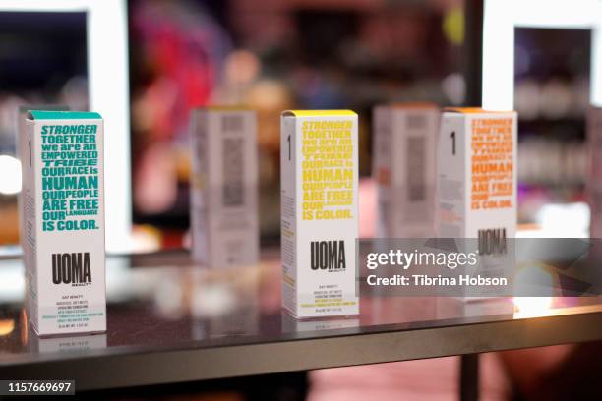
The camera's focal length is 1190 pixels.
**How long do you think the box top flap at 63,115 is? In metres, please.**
0.042

